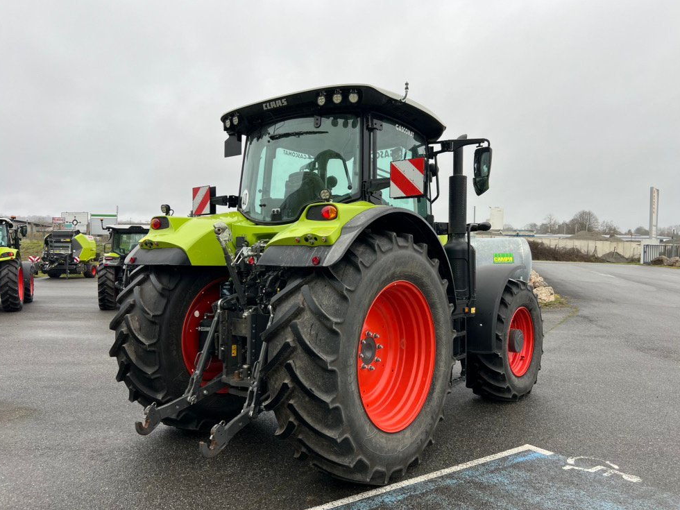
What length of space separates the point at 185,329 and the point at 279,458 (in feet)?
3.53

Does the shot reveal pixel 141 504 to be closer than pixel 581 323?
Yes

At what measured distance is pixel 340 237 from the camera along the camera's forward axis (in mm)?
2651

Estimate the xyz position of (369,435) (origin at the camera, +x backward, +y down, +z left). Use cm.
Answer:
(-266, 98, -16)

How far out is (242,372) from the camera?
297 cm

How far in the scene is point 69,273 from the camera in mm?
22788

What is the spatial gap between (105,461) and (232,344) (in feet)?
3.97

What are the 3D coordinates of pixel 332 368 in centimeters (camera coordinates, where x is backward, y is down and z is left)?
(-245, 57, 4)

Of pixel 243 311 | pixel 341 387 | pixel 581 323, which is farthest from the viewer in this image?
pixel 581 323

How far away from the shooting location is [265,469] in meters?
3.08

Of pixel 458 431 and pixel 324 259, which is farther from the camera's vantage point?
pixel 458 431

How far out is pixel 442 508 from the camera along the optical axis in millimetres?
2641

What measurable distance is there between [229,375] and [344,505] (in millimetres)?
997

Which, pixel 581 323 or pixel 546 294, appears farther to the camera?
pixel 546 294

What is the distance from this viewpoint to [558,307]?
12684mm

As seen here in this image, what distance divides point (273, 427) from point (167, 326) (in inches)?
47.0

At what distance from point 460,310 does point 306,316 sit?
1.92 meters

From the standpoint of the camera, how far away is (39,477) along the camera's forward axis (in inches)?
117

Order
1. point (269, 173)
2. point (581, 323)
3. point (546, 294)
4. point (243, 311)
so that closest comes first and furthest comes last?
point (243, 311)
point (269, 173)
point (581, 323)
point (546, 294)

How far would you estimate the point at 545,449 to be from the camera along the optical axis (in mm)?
3512

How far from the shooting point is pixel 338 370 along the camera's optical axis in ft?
8.17

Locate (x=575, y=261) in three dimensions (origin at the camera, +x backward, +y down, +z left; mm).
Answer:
(-42847, 545, -20719)

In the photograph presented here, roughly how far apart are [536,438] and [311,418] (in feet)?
7.03
